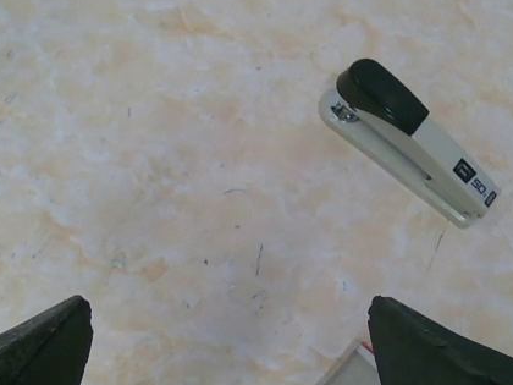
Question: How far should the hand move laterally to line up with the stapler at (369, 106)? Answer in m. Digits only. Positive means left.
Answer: -0.091

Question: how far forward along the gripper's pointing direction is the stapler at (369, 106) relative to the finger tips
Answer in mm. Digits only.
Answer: 207

